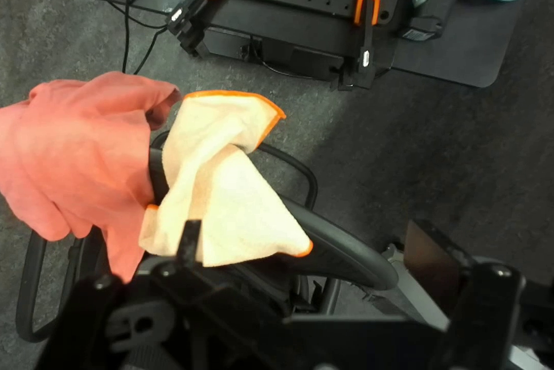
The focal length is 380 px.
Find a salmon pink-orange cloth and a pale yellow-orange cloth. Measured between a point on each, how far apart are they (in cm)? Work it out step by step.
Salmon pink-orange cloth: pixel (57, 145), depth ≈ 34.6 cm
Pale yellow-orange cloth: pixel (221, 194), depth ≈ 34.3 cm
Gap across the image ≈ 15.7 cm
Depth gap = 34.6 - 34.3 = 0.3 cm
Distance = sqrt(gap across the image^2 + depth gap^2) = sqrt(15.7^2 + 0.3^2) = 15.7 cm
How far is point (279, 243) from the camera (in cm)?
34.9
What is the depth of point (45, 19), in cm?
135.0
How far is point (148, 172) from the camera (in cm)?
36.5
